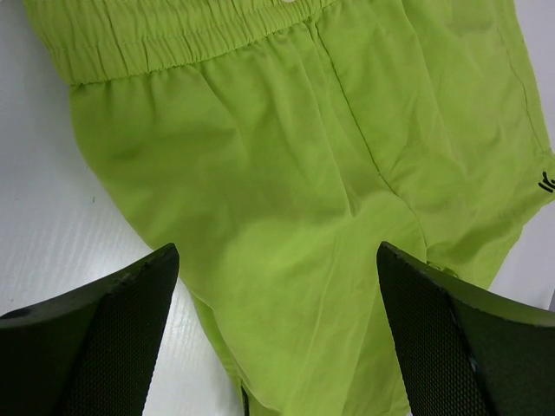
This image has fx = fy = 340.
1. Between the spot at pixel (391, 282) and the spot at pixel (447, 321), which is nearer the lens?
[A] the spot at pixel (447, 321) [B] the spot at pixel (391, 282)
A
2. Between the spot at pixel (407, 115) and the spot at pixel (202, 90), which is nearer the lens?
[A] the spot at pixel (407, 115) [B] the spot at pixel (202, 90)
B
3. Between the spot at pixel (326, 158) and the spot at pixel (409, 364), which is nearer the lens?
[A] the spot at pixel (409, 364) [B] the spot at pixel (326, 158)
A
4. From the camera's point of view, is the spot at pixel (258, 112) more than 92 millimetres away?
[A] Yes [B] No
A
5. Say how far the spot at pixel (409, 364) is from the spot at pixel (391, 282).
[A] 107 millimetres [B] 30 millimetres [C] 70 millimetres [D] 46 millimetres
B
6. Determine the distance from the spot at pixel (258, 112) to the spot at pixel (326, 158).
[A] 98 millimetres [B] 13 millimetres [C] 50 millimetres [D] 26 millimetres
C
